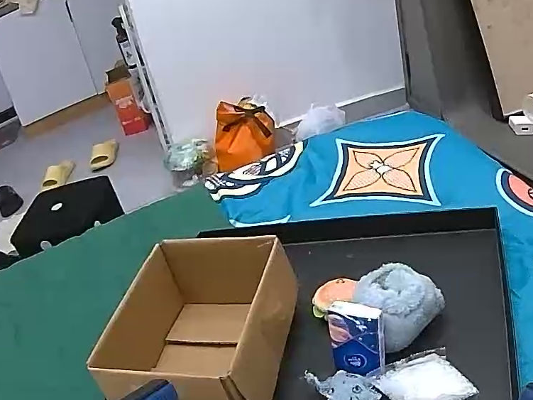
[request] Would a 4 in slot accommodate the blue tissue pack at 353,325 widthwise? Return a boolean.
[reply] True
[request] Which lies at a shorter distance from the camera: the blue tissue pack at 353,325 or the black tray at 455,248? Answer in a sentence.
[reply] Of the blue tissue pack at 353,325 and the black tray at 455,248, the shallower in depth is the blue tissue pack.
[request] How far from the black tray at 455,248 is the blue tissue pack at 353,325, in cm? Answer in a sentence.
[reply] The real-world distance between the blue tissue pack at 353,325 and the black tray at 455,248 is approximately 21.3 cm.
